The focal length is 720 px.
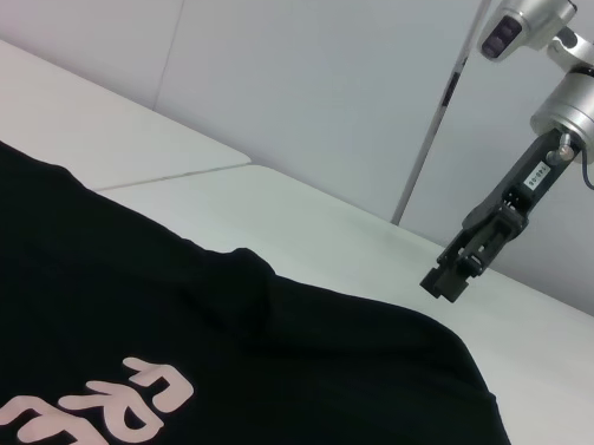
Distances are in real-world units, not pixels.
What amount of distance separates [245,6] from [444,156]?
32.3 cm

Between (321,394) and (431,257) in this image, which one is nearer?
(321,394)

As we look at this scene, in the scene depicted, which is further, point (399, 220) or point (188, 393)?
point (399, 220)

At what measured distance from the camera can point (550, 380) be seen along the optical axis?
1.988 feet

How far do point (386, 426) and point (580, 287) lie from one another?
49.2 cm

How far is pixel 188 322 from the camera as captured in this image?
481 millimetres

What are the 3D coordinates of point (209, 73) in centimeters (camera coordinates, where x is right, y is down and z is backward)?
(-11.7, -20.1, -97.0)

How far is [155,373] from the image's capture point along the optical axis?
0.413m

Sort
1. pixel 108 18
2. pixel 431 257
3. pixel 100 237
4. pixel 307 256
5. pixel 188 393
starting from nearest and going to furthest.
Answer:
1. pixel 188 393
2. pixel 100 237
3. pixel 307 256
4. pixel 431 257
5. pixel 108 18

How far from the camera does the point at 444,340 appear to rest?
53.1 centimetres

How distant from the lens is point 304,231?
75.3 cm

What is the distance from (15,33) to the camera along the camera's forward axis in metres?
1.073

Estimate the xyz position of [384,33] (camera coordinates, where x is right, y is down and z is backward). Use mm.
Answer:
(106, -231, -874)

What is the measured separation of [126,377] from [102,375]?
0.045 feet

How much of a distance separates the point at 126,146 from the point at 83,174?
0.133 metres

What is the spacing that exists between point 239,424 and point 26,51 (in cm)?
84.9

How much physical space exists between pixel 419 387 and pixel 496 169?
429 millimetres

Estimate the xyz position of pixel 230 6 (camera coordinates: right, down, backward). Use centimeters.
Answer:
(-8.6, -28.3, -94.1)

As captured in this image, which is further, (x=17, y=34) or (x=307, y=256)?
(x=17, y=34)

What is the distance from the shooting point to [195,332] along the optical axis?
47.3 centimetres

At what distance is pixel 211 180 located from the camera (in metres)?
0.806

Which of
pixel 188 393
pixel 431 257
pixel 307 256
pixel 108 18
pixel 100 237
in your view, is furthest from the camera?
pixel 108 18

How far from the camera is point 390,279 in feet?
2.315
